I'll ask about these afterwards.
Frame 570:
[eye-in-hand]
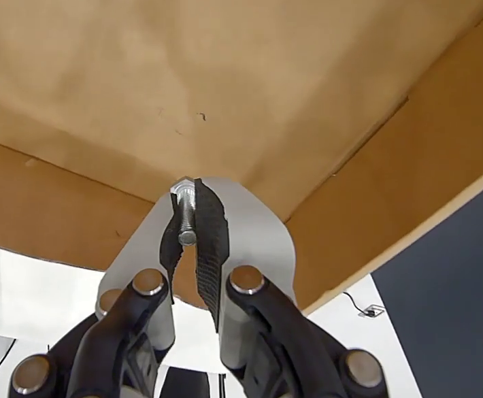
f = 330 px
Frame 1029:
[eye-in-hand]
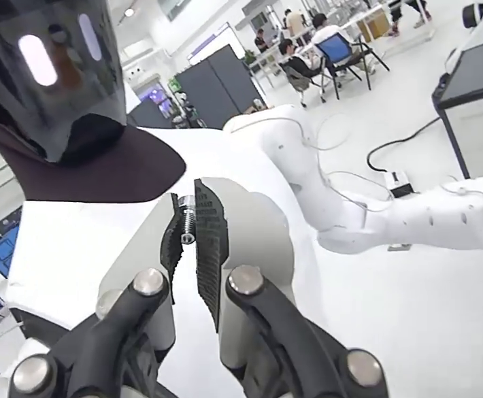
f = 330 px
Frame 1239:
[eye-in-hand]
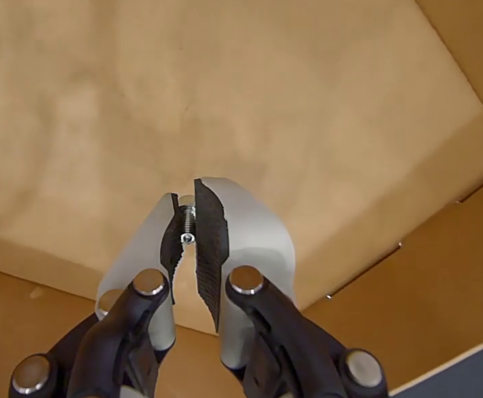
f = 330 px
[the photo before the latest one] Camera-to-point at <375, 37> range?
Looks like 4252 millimetres.

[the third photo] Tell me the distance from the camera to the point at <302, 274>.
I'd say 200 millimetres.

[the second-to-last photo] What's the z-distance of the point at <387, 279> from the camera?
Estimated at 1562 millimetres.

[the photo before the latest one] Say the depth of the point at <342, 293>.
I'd estimate 1651 millimetres.

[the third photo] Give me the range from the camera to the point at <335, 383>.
Roughly 65 millimetres from the viewpoint.

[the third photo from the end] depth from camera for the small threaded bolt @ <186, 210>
It's about 123 millimetres away.

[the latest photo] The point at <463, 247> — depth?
172 millimetres, roughly.

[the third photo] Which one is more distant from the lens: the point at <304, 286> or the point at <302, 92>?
The point at <304, 286> sits farther back.

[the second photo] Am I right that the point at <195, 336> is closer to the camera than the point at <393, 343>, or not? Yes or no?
yes

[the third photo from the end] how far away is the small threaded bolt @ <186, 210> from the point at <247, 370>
My estimate is 59 millimetres.

